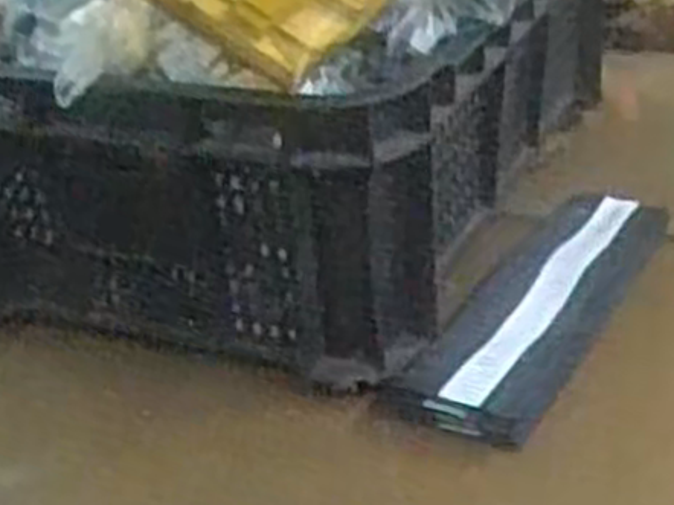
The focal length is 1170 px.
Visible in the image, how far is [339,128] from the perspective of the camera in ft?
2.123

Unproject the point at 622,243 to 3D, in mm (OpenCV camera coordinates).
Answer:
(202, -6, 826)

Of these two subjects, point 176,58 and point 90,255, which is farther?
point 90,255

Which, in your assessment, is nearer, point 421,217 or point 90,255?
point 421,217

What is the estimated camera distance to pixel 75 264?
30.89 inches

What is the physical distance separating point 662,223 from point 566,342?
19.0 centimetres

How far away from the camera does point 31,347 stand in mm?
784

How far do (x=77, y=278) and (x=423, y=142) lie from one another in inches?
10.49

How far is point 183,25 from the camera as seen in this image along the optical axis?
67.3 cm

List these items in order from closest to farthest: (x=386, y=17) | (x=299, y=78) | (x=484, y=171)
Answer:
(x=299, y=78)
(x=386, y=17)
(x=484, y=171)

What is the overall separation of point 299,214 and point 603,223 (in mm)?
264

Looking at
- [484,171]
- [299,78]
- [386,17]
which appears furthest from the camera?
[484,171]

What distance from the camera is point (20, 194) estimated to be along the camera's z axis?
0.778 meters

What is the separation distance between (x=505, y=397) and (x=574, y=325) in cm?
9.6

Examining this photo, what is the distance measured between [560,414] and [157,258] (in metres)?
0.273

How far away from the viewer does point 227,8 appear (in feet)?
2.215

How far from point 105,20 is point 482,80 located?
9.33 inches

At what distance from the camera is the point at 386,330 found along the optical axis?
27.60 inches

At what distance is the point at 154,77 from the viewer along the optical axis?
0.691 meters

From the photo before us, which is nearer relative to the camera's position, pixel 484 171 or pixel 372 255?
pixel 372 255

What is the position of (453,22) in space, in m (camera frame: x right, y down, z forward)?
(0.073, -0.144, 0.742)

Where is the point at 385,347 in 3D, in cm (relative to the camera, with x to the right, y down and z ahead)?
(2.9, 5.7, 70.5)

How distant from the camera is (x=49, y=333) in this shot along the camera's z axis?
0.790 meters
